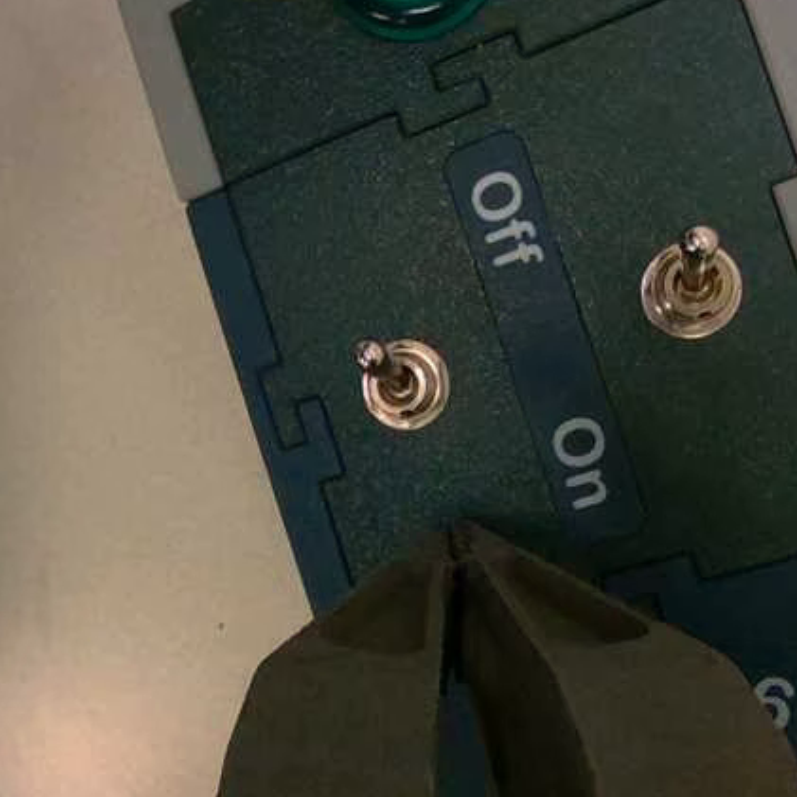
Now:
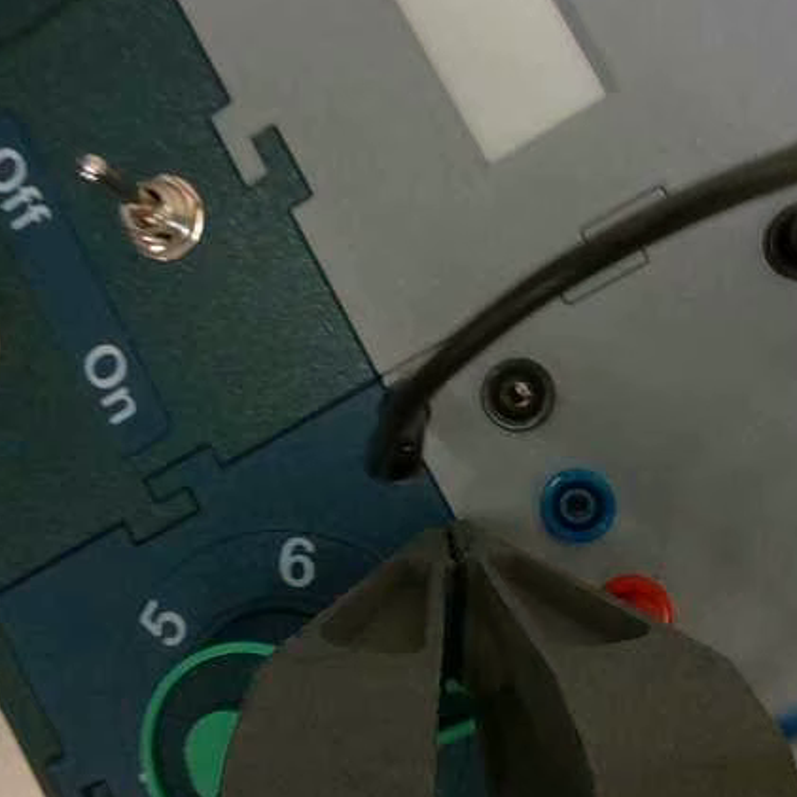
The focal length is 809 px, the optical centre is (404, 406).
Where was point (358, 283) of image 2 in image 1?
out of view
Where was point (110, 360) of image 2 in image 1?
[586, 436]
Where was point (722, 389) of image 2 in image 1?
out of view
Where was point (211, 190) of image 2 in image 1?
[755, 270]
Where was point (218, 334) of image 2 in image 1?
[729, 434]
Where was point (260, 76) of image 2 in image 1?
out of view
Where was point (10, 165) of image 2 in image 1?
[503, 192]
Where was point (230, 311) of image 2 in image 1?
[749, 411]
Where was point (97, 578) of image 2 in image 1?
hidden
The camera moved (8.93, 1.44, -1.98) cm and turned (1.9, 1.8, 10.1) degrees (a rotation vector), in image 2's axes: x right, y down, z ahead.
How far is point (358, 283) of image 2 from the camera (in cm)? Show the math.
Match in image 1: out of view, so can't triangulate
Depth by eye ≈ 15.5 cm
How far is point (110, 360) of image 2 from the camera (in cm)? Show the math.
Match in image 1: (586, 436)
Lens distortion: small
With the camera's turn undone = (586, 436) rotated by (-1.9, -1.8, -10.1) degrees = (565, 432)
Parallax in x = 565 - 110 = 455 px
Pixels from centre = 565 - 404 = 161 px
Depth = (focal length · move right - pixels from centre · move ahead) / parallax = (809 · 8.93 - 161 · (-1.98)) / 455 = (7224.37 - (-318.78)) / 455 = 7543.15 / 455 = 16.6 cm
